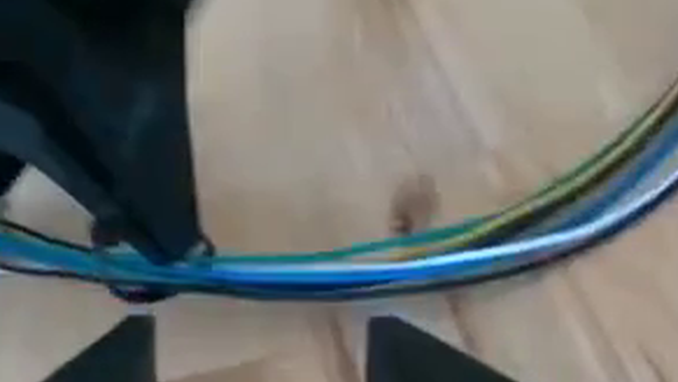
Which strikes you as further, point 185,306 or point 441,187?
point 441,187

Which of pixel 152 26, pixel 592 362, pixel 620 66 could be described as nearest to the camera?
pixel 592 362

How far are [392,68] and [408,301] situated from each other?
0.11 m

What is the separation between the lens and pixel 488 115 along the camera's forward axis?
0.865 feet

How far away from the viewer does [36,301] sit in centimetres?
24.7

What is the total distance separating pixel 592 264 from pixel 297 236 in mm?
86

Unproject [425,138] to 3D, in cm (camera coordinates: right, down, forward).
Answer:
(2.7, -1.7, 26.2)

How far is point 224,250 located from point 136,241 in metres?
0.06

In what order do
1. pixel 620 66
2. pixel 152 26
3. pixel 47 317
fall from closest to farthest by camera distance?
pixel 152 26 → pixel 47 317 → pixel 620 66

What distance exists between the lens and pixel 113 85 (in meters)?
0.19

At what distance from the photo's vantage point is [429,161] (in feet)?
0.83

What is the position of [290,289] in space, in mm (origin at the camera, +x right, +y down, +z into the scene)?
(-14, 27, 203)

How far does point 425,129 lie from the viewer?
0.27m

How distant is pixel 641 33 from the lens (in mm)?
275

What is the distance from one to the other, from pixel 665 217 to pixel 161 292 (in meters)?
0.14

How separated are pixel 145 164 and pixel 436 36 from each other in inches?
5.89

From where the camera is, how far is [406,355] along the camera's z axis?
0.09 m

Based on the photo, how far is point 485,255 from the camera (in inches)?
8.22

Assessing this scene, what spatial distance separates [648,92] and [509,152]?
0.05 metres

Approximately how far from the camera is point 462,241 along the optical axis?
0.22 metres

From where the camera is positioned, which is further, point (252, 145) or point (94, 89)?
point (252, 145)

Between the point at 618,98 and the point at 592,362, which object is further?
the point at 618,98

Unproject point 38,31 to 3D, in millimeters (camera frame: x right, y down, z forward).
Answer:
(-76, -41, 185)
